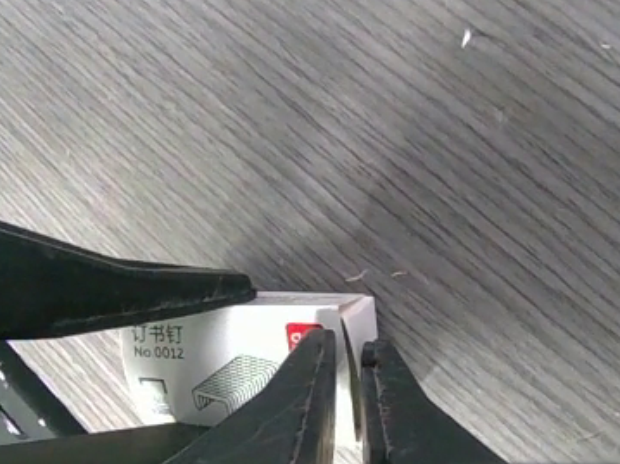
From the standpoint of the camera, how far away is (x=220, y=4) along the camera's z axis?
165 mm

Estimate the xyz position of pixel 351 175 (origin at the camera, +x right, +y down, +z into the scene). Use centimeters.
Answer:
(0.9, -1.2, 15.6)

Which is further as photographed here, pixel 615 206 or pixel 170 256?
pixel 170 256

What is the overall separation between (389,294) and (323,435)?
0.048m

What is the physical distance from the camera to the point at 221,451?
0.086 m

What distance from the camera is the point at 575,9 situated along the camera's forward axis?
0.400 ft

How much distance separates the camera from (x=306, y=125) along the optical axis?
16.0cm

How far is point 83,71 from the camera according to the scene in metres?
0.197

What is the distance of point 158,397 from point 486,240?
78mm

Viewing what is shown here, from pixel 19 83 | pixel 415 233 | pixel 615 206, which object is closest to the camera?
pixel 615 206

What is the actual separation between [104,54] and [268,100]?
0.170 feet

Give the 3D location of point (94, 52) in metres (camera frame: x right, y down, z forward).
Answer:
(-0.054, -0.045, 0.193)

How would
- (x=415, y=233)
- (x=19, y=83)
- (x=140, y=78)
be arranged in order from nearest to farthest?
(x=415, y=233) → (x=140, y=78) → (x=19, y=83)

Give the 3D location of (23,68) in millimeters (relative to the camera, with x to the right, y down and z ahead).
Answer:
(-78, -45, 211)

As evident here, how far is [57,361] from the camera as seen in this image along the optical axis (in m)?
0.241

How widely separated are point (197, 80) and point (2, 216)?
0.320 feet

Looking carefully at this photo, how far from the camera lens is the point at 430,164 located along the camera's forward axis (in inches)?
5.72

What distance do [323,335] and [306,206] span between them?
0.035 m

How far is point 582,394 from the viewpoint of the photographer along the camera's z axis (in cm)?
13.8

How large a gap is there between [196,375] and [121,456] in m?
0.022

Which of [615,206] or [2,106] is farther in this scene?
[2,106]

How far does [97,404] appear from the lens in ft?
0.768
